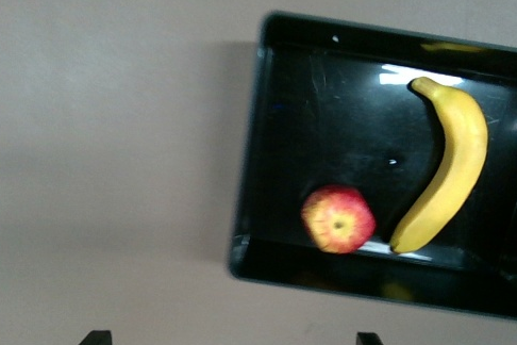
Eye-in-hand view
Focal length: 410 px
Operator: Which direction word would guide someone correctly about where the banana is relative to the apple, left or right?
Robot: Right.
Operator: After mirroring the image left-to-right, would the banana sit to the right or left of the apple?
Robot: Left.
Operator: Sorting the banana and the apple by pixel row counted from the top, largest first, which ends up first in the list: the banana or the apple?
Robot: The apple.
